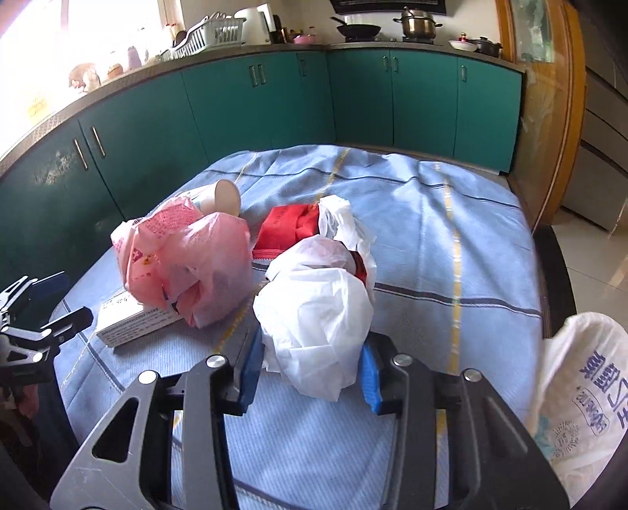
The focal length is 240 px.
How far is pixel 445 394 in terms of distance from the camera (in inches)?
2.44

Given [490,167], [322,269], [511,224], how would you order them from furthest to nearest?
[490,167]
[511,224]
[322,269]

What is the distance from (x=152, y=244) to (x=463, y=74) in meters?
1.608

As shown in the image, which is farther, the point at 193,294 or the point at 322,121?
the point at 322,121

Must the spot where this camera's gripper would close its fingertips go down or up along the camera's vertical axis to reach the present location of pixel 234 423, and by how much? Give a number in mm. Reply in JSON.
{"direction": "down", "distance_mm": 67}

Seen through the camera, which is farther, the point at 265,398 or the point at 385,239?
the point at 385,239

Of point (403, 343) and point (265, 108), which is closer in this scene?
point (403, 343)

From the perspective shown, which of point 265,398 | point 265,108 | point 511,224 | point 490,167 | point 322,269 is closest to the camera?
point 322,269

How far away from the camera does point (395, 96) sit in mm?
1206

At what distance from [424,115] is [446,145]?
0.239m

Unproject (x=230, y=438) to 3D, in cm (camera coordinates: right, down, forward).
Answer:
(-4.8, 11.1, 10.8)

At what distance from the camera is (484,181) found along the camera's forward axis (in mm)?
268

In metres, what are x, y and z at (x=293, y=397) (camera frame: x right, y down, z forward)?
(-0.011, 0.086, 0.127)

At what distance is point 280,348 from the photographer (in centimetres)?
9.1

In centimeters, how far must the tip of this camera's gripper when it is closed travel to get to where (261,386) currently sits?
5.7

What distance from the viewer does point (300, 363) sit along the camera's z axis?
8.8 centimetres

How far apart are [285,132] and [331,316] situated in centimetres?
120.8

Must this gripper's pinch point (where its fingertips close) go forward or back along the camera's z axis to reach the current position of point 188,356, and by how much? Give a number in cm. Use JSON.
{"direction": "forward", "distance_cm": 2.4}

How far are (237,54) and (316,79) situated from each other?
657mm

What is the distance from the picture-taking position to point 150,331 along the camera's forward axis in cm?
16.9

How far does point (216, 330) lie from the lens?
168mm

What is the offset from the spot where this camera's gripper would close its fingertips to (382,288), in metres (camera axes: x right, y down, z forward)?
(0.052, -0.011, 0.047)

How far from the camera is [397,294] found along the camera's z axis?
0.170 metres

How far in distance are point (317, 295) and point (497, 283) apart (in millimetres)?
163

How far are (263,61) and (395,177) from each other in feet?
3.163

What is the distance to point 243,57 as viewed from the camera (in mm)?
706

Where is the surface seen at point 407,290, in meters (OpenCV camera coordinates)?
(0.072, 0.027, 0.170)
